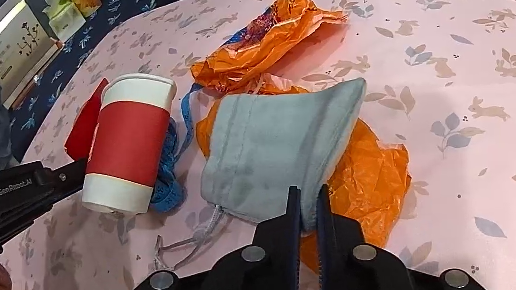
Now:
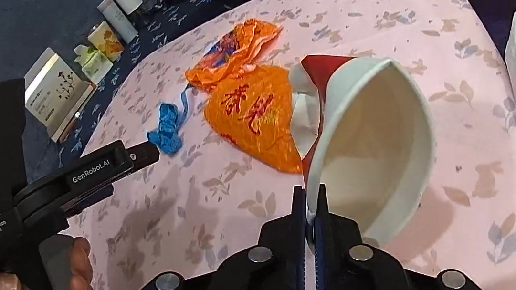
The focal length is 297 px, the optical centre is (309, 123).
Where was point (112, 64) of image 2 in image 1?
[84, 20]
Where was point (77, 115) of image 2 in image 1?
[35, 79]
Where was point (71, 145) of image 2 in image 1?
[23, 120]
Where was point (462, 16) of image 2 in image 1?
out of view
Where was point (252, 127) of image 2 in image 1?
hidden
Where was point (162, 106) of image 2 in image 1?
hidden
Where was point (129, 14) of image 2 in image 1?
out of view
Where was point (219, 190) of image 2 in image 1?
out of view
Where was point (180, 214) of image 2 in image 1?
out of view
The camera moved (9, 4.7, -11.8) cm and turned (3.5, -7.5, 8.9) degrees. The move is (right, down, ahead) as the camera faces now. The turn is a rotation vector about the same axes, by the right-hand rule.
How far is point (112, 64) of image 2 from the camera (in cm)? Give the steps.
Match in image 1: (84, 20)
Lens distortion: too large to triangulate
Estimated depth ≈ 80.2 cm
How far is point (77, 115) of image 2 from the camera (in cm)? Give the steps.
Match in image 1: (35, 79)
Lens distortion: too large to triangulate
Estimated depth ≈ 67.6 cm
